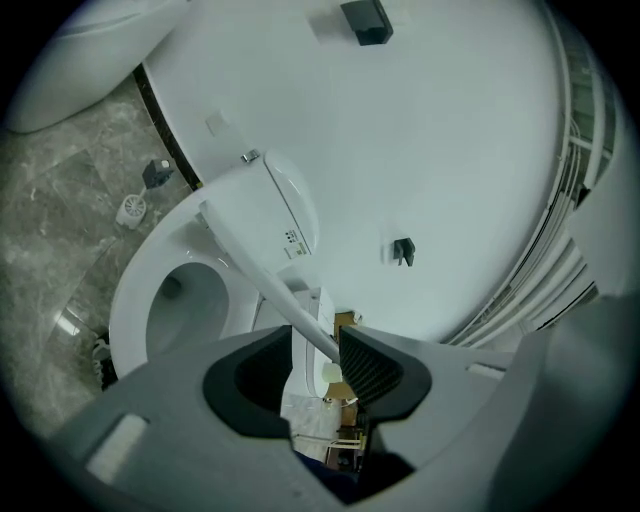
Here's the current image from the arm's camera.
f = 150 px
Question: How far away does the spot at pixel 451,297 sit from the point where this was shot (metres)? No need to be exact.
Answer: 1.34 m.

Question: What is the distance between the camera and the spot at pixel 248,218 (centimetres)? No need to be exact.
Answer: 44 cm.

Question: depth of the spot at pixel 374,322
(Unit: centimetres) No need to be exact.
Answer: 177 cm.

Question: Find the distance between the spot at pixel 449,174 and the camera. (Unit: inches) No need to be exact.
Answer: 23 in.

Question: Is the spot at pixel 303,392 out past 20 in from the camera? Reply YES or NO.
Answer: YES.

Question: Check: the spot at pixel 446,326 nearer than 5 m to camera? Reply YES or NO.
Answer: YES.

